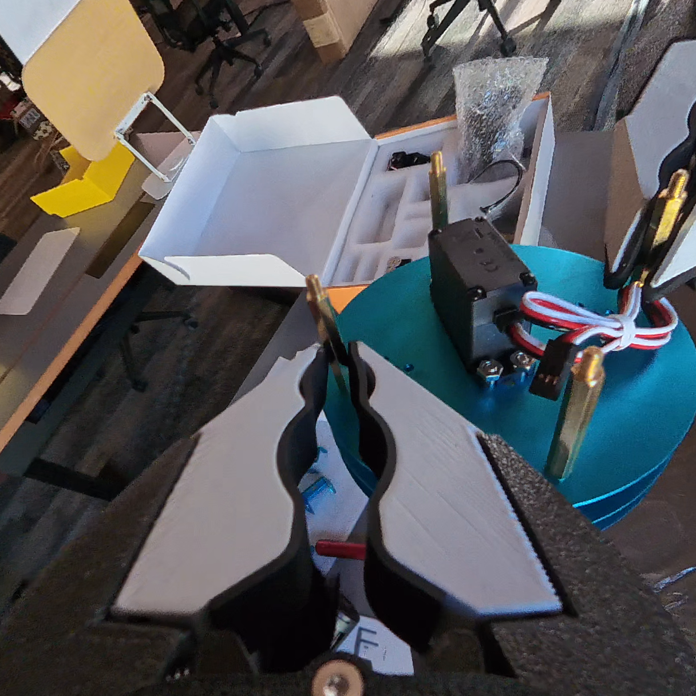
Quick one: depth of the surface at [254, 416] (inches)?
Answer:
Estimated at 3.9 in.
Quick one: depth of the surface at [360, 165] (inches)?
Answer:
Estimated at 32.4 in.
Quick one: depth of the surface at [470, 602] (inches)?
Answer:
Estimated at 2.4 in.
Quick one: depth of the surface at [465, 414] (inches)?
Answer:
Estimated at 5.6 in.
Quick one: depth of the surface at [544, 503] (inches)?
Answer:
Estimated at 3.1 in.
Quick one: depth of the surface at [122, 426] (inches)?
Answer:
Estimated at 82.1 in.
